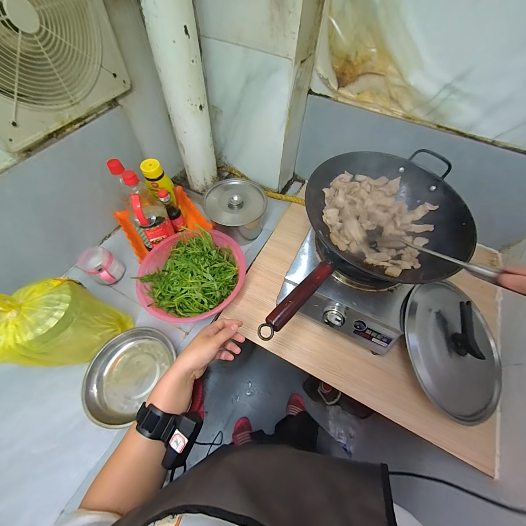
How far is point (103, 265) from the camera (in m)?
0.622
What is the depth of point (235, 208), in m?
0.698
